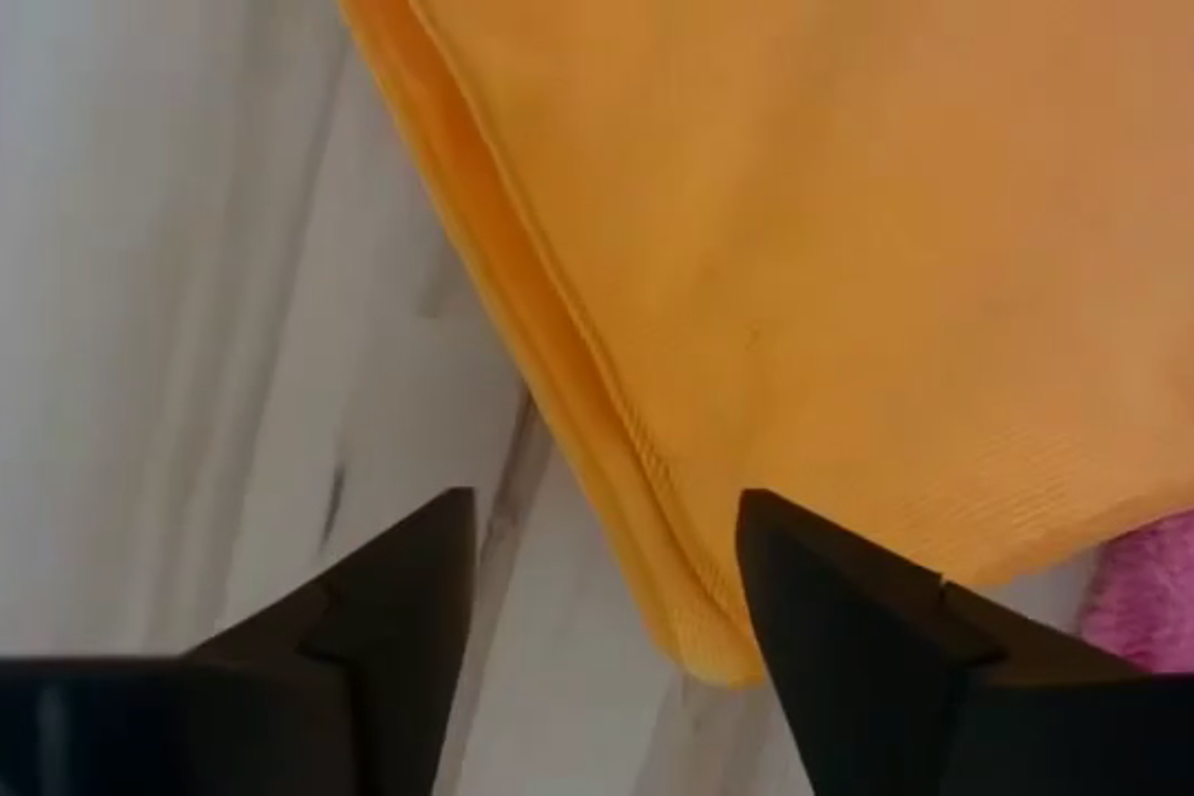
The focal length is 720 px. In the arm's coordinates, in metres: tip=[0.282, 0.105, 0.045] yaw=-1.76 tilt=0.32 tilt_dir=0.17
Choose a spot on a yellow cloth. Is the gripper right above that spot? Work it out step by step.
Yellow cloth: at (852, 228)
Where the gripper would land: (628, 476)
Gap right in the picture ≈ 0.048 m
Gap up in the picture ≈ 0.054 m
Picture right, in the arm's axes = (cos(yaw), sin(yaw)) = (cos(-1.76), sin(-1.76)) = (-0.188, -0.982)
Picture up, in the arm's axes = (-sin(yaw), cos(yaw)) = (0.982, -0.188)
Move = gap right × picture right + gap up × picture up = 0.048 × (-0.188, -0.982) + 0.054 × (0.982, -0.188) = (0.044, -0.057) m
New position = tip + move = (0.282, 0.105) + (0.044, -0.057) = (0.326, 0.048) m
Length of the move = √(0.044² + (-0.057)²) = 0.072 m
Lined up (within 0.02 m)? 0.072 ≥ 0.02, so no
